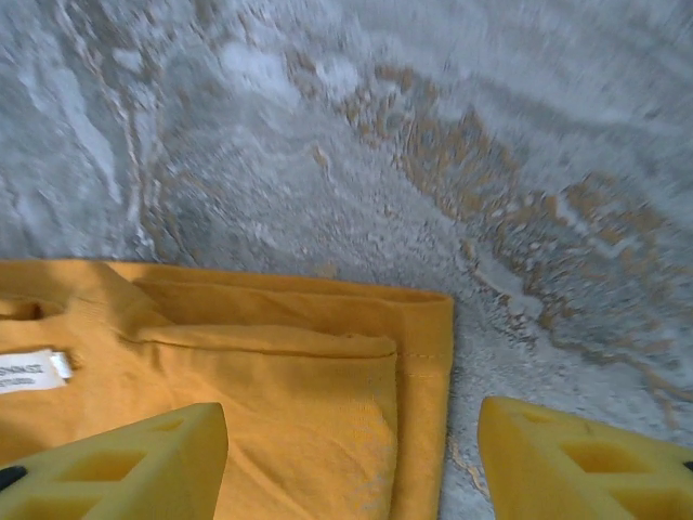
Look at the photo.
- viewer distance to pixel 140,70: 16.8 cm
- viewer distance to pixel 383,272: 13.3 cm
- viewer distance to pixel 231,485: 12.5 cm
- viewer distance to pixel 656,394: 10.8 cm
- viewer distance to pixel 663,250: 10.8 cm
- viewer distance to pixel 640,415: 11.0 cm
